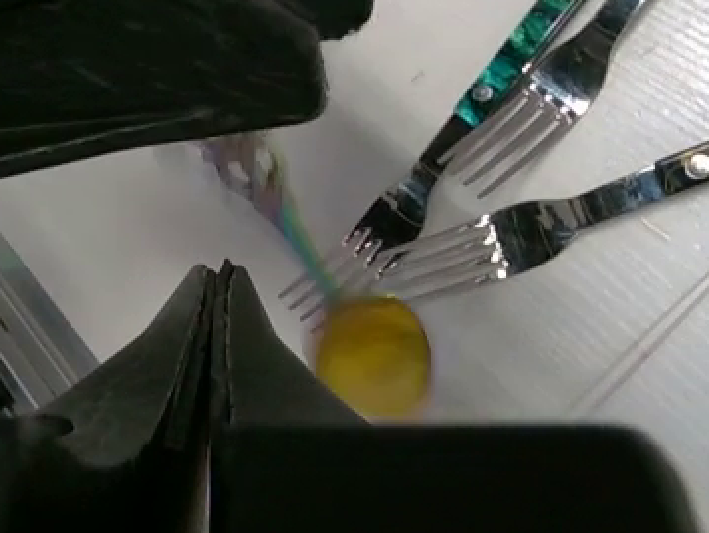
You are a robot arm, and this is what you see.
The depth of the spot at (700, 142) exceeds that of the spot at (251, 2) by 0.176 m.
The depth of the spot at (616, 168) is 0.280 m.
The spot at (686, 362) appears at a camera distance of 0.272 m.
